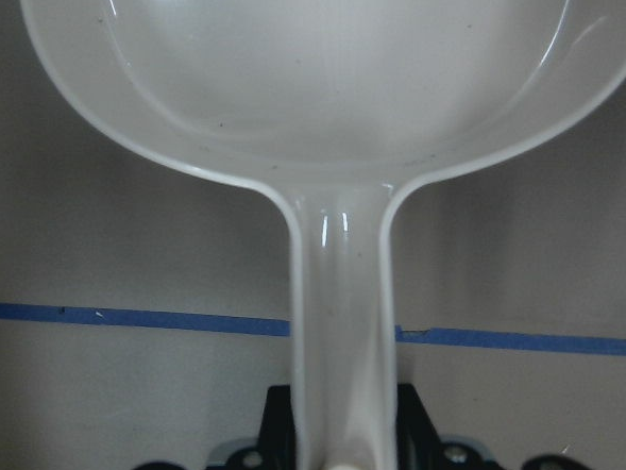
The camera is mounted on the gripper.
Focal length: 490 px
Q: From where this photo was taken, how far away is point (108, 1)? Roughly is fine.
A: 20 cm
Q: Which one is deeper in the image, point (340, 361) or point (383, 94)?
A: point (383, 94)
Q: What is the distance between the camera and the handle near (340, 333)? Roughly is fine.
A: 14 cm
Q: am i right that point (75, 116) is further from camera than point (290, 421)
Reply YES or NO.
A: YES
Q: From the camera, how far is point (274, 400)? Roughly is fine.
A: 15 cm
